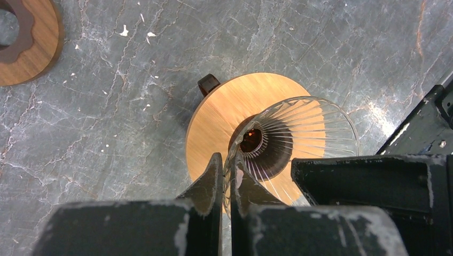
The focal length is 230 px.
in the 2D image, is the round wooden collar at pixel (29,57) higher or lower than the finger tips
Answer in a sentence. The round wooden collar at pixel (29,57) is higher in the 2D image.
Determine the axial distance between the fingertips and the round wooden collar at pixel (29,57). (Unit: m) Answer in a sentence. The axial distance from the jaws to the round wooden collar at pixel (29,57) is 0.087 meters.
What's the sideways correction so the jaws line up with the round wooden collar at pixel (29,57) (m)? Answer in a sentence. To be in line with the round wooden collar at pixel (29,57), the fingertips should slide 0.164 meters left.
